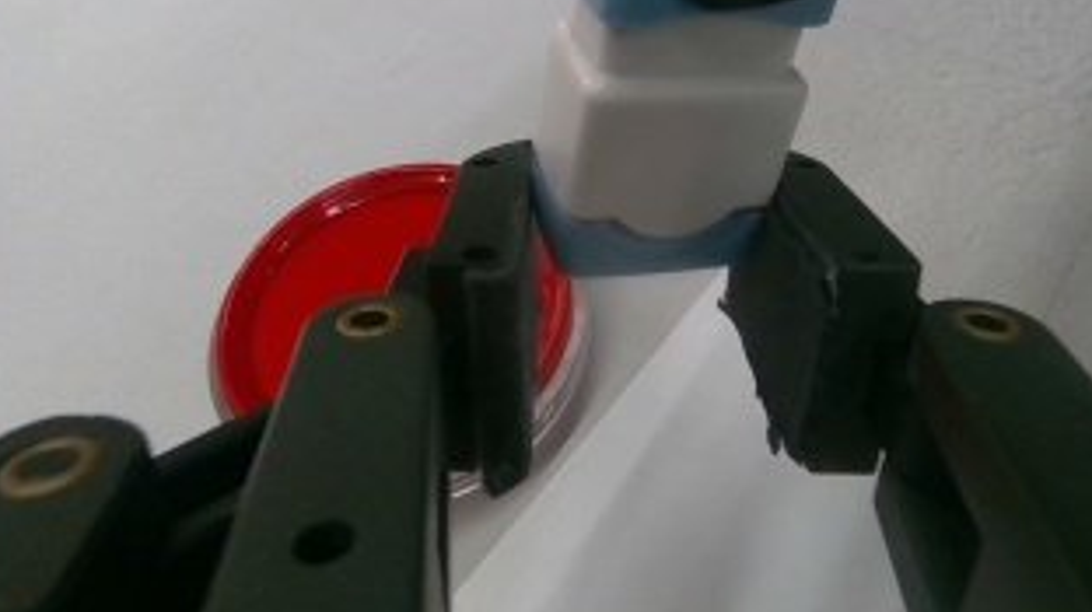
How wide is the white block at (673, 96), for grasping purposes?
30 mm
